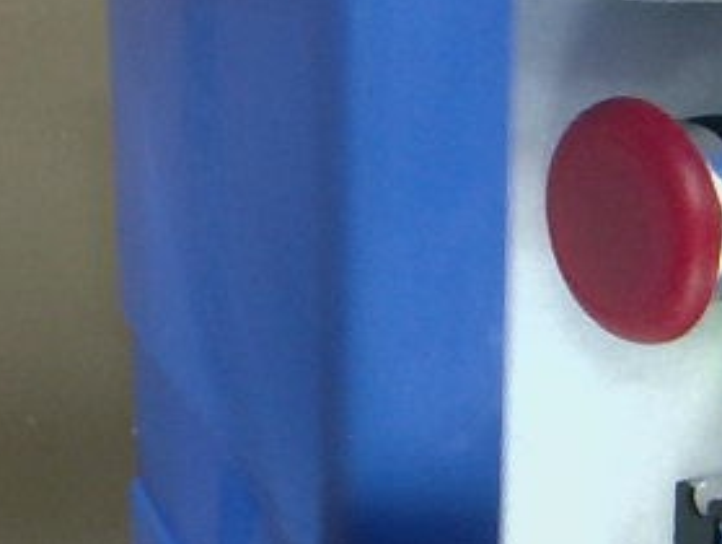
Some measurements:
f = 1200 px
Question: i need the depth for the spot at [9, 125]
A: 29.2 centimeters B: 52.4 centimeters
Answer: A

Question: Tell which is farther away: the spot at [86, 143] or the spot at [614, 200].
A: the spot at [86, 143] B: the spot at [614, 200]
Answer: A

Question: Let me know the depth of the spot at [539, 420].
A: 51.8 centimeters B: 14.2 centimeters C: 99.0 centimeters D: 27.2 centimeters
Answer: D

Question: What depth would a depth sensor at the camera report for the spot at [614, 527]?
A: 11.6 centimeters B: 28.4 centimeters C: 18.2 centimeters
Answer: B

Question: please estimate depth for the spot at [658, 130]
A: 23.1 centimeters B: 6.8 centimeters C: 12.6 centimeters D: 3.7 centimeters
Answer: A

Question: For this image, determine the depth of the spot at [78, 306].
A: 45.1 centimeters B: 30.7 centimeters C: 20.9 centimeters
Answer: B

